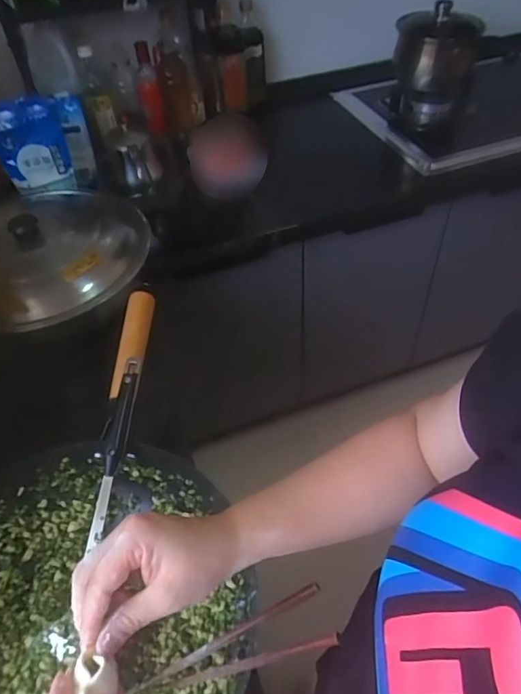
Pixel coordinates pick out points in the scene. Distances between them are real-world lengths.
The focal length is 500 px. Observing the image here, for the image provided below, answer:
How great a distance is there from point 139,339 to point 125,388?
72mm

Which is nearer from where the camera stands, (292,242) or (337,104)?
(292,242)

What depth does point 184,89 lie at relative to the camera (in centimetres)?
107.6

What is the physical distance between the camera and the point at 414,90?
4.087 feet

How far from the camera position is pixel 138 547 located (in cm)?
31.5

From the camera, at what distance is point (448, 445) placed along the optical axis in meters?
0.36

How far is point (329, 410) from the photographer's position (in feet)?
4.87

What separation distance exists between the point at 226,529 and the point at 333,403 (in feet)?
3.78

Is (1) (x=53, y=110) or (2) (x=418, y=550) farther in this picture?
(1) (x=53, y=110)

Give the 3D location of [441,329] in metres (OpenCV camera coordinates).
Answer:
(0.491, -0.049, 1.341)

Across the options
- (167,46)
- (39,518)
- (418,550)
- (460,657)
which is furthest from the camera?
(167,46)

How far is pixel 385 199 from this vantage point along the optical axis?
1.29 metres

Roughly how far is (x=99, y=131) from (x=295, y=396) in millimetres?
822

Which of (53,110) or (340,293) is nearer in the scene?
(53,110)

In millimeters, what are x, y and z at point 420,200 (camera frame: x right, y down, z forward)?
(339, -309, 1042)

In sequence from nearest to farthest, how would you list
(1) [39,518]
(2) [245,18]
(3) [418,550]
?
(3) [418,550]
(1) [39,518]
(2) [245,18]

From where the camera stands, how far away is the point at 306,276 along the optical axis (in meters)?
1.08

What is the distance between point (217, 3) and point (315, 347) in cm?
83.7

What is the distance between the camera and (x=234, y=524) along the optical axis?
34.8 cm

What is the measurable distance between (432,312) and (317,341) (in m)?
0.31

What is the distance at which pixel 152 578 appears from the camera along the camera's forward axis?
1.052 feet

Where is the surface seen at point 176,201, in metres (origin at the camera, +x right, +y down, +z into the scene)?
(-0.174, -0.300, 1.019)

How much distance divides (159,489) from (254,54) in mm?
1136
